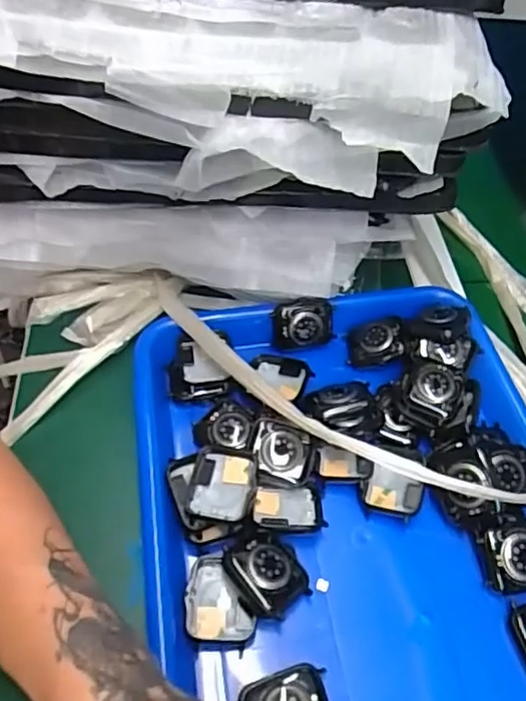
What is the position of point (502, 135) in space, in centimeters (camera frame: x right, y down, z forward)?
(39.0, -35.0, 93.2)

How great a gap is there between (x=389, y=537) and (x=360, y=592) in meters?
0.035

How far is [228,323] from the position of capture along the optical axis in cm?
43.6

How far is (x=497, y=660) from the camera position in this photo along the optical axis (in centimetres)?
33.9

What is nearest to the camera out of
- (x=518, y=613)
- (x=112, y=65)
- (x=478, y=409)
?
(x=112, y=65)

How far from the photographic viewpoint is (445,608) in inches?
13.94

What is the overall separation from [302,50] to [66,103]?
0.428 feet

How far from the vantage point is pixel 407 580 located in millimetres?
362

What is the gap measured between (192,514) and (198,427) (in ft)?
0.206

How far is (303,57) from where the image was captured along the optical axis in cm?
31.0

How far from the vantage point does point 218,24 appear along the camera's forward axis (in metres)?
0.303

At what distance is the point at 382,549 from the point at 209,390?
14.7cm

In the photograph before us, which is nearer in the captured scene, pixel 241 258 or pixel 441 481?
pixel 441 481

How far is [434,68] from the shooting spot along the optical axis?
304mm

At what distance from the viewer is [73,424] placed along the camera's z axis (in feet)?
1.428

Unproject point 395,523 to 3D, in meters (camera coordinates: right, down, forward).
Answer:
(0.080, 0.102, 0.371)

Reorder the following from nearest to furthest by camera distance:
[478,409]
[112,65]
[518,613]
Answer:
[112,65]
[518,613]
[478,409]

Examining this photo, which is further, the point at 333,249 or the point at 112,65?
the point at 333,249

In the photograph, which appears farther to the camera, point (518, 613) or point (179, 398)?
point (179, 398)

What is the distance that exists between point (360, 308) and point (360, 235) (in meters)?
0.063

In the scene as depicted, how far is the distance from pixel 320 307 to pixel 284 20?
0.633 feet

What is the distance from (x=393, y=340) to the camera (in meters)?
0.422

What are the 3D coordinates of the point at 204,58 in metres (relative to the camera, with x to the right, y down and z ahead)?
(-0.031, -0.155, 0.307)
